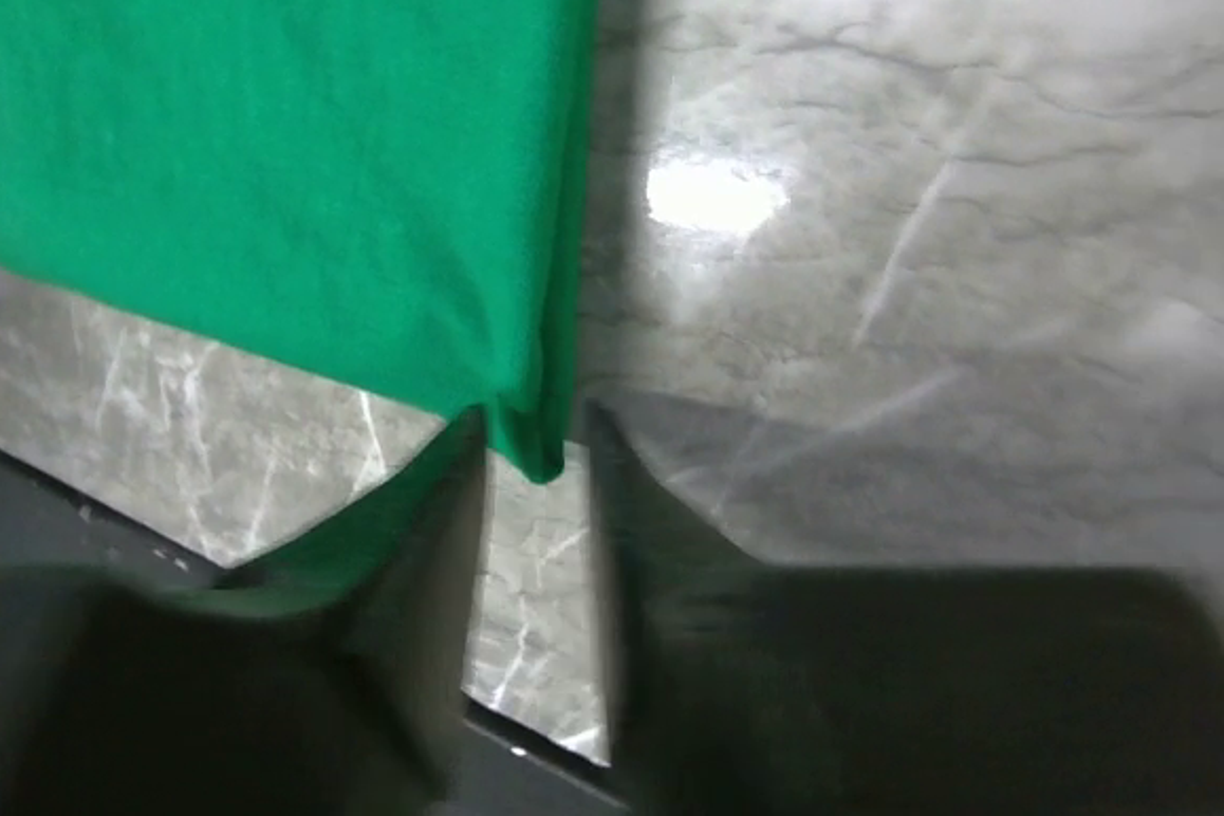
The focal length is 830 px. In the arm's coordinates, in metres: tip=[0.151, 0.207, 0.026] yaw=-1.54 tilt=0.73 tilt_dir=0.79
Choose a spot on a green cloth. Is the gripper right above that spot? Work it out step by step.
Green cloth: pixel (244, 85)
Going straight down, the gripper lands at: (565, 406)
Gap right in the picture ≈ -0.074 m
Gap up in the picture ≈ 0.056 m
Picture right, in the arm's axes = (cos(yaw), sin(yaw)) = (cos(-1.54), sin(-1.54)) = (0.031, -1.000)
Picture up, in the arm's axes = (-sin(yaw), cos(yaw)) = (1.000, 0.031)
Move = gap right * picture right + gap up * picture up = -0.074 * (0.031, -1.000) + 0.056 * (1.000, 0.031) = (0.054, 0.076) m
Goal = tip + move = (0.151, 0.207) + (0.054, 0.076) = (0.205, 0.283) m
Length of the move = sqrt(0.054^2 + 0.076^2) = 0.093 m
Lined up (within 0.02 m)? 0.093 >= 0.02, so no
